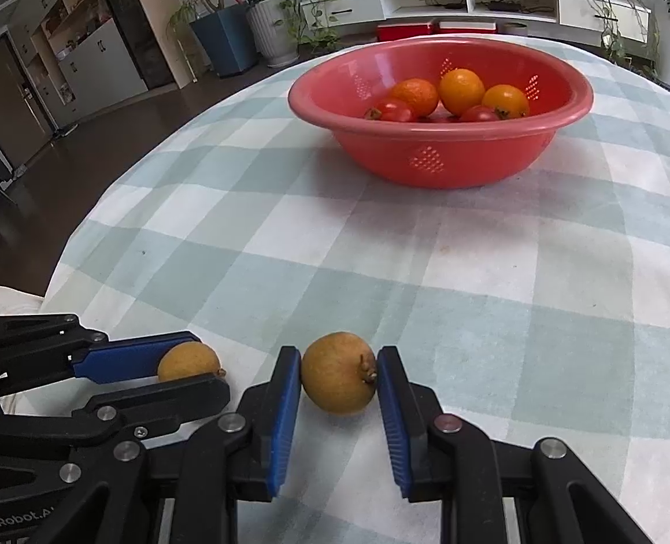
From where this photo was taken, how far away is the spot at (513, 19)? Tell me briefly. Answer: 1.440 m from the camera.
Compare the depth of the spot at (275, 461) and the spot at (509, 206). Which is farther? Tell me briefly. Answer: The spot at (509, 206).
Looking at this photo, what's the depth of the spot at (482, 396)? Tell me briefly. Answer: Close to 0.121 m.
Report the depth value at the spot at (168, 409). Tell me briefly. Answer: It's 0.108 m away.
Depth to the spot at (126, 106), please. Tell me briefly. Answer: I'd estimate 3.047 m.
